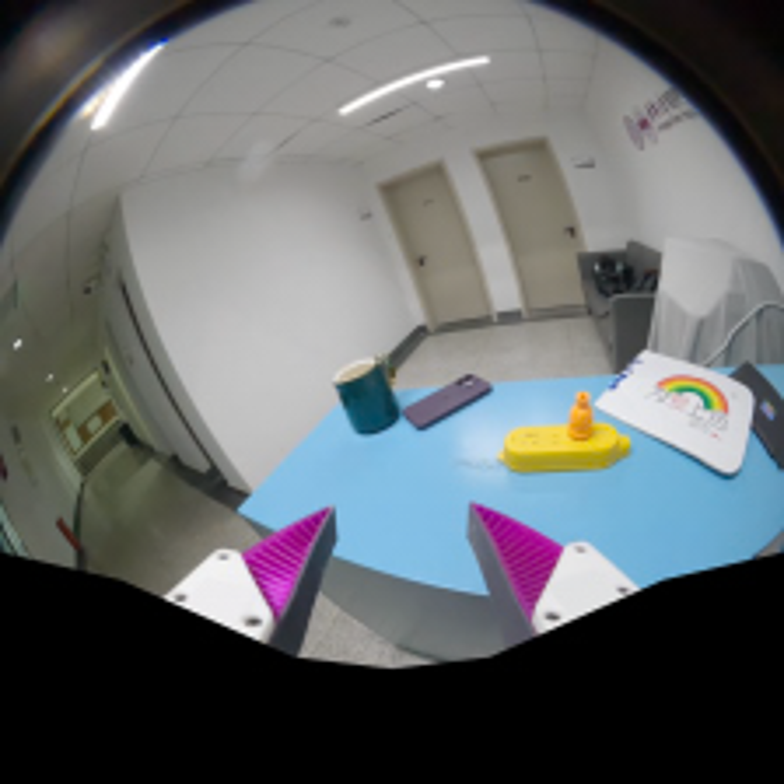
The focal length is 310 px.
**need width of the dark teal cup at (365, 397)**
3.7 inches

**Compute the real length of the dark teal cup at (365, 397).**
5.3 inches

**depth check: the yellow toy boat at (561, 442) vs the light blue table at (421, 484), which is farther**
The light blue table

